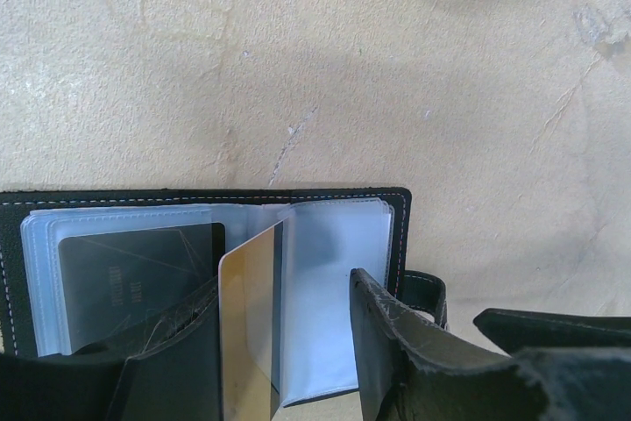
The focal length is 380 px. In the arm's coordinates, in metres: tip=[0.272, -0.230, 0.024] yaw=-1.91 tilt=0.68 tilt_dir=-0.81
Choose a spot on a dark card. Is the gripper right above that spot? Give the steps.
Dark card: at (132, 271)
Where the gripper would land: (290, 272)
Offset right in the picture ≈ -0.059 m
Offset up in the picture ≈ 0.008 m
Picture right, in the arm's axes = (cos(yaw), sin(yaw)) = (cos(-1.91), sin(-1.91)) = (-0.333, -0.943)
Picture up, in the arm's axes = (-sin(yaw), cos(yaw)) = (0.943, -0.333)
Move = offset right × picture right + offset up × picture up = -0.059 × (-0.333, -0.943) + 0.008 × (0.943, -0.333) = (0.027, 0.053) m
Target = tip + move = (0.272, -0.230) + (0.027, 0.053) = (0.299, -0.177) m
Distance to move = √(0.027² + 0.053²) = 0.059 m
Lined up (within 0.02 m)? 0.059 ≥ 0.02, so no
